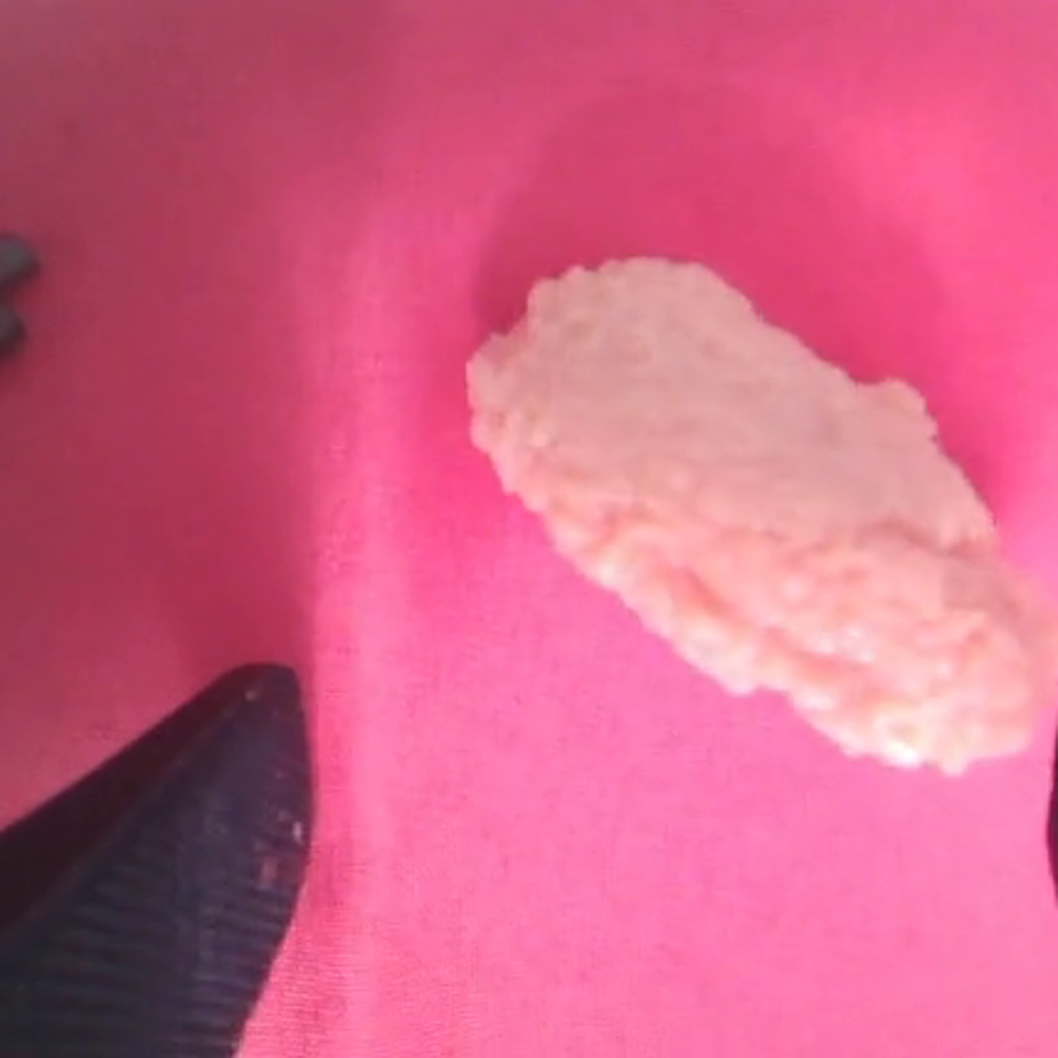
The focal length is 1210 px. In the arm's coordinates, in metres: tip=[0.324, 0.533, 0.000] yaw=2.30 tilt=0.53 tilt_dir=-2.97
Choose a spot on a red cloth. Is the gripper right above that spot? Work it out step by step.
Red cloth: pixel (1039, 144)
Spot straight below the gripper: (619, 712)
Offset right in the image ≈ 0.051 m
Offset up in the image ≈ 0.069 m
Image right, in the arm's axes = (cos(yaw), sin(yaw)) = (cos(2.30), sin(2.30)) = (-0.666, 0.746)
Image up, in the arm's axes = (-sin(yaw), cos(yaw)) = (-0.746, -0.666)
Move = offset right × image right + offset up × image up = 0.051 × (-0.666, 0.746) + 0.069 × (-0.746, -0.666) = (-0.085, -0.008) m
Goal = tip + move = (0.324, 0.533) + (-0.085, -0.008) = (0.239, 0.525) m
Length of the move = √((-0.085)² + (-0.008)²) = 0.085 m
Lined up (within 0.02 m)? 0.085 ≥ 0.02, so no
